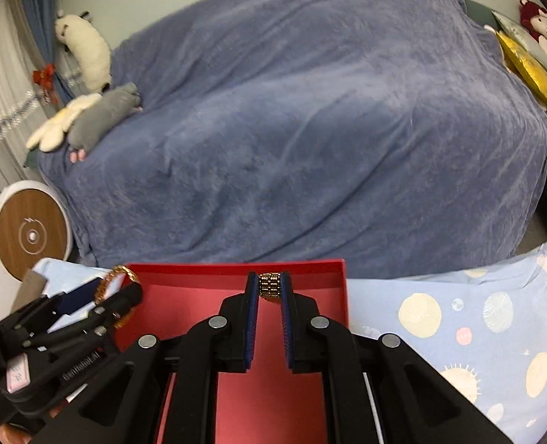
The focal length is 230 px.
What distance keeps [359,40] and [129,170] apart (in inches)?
37.96

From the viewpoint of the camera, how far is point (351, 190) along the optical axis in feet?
1.876

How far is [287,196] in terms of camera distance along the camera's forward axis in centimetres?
62.1

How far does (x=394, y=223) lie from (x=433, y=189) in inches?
5.92

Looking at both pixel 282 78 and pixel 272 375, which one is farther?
pixel 282 78

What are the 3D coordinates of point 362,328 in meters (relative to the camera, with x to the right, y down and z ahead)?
(0.082, 0.097, 0.184)

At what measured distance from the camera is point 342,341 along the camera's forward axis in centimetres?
6.4

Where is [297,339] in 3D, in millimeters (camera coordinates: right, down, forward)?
(8, 39, 71)

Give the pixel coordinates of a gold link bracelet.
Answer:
(270, 286)

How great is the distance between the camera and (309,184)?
59.2 cm

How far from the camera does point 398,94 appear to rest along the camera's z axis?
495mm

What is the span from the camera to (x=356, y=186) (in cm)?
56.5

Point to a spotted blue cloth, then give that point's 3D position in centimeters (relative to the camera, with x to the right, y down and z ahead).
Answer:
(456, 311), at (18.3, 9.0, 16.4)

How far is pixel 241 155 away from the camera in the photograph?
1.918 ft

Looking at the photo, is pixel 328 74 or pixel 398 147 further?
pixel 328 74

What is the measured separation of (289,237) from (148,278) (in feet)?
1.517

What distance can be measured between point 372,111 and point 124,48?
1.428 m

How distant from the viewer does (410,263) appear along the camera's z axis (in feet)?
1.964

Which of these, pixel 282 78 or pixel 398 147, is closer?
pixel 398 147
